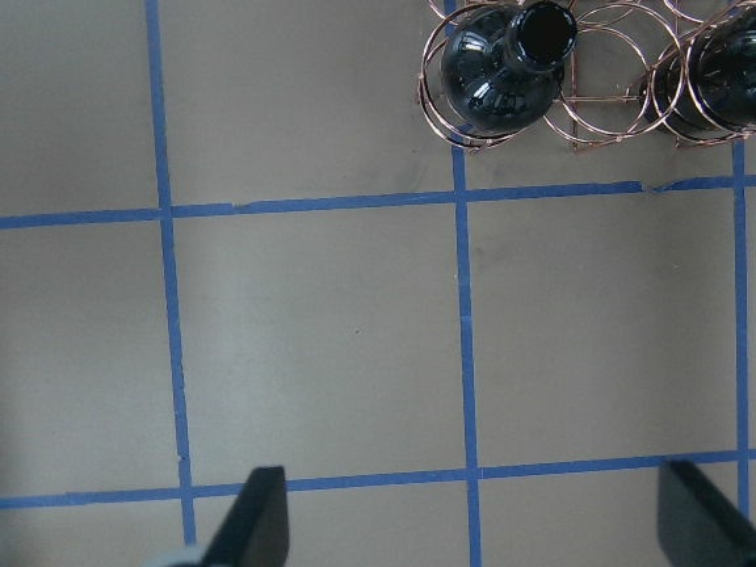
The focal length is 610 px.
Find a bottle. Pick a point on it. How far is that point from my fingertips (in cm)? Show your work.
Where the fingertips would meet: at (467, 471), depth ≈ 16.0 cm
Bottle: at (505, 54), depth ≈ 28.0 cm
Ahead = object depth − fingertip depth = 28.0 − 16.0 = 12.0 cm
Right of the fingertips ≈ 2.6 cm
Down from the fingertips ≈ -14.8 cm
Distance = √(ahead² + right² + down²) = √(12.0² + 2.6² + (-14.8)²) = 19.2 cm
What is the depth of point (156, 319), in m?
0.512
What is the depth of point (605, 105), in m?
0.511
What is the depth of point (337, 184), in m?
0.509
